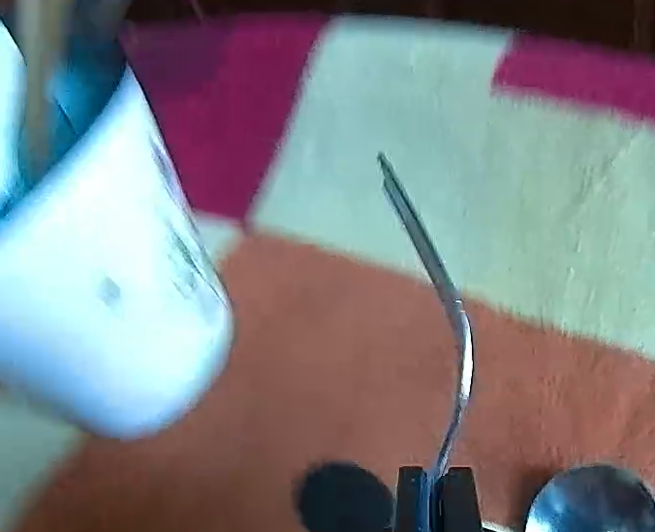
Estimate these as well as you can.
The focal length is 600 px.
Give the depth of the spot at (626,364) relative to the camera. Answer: 6.9 inches
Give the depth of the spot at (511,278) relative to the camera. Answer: 8.2 inches
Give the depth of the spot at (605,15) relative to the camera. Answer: 21.9 inches
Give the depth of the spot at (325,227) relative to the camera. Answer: 10.1 inches
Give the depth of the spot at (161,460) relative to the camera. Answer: 8.4 inches
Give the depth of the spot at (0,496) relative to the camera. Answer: 8.9 inches
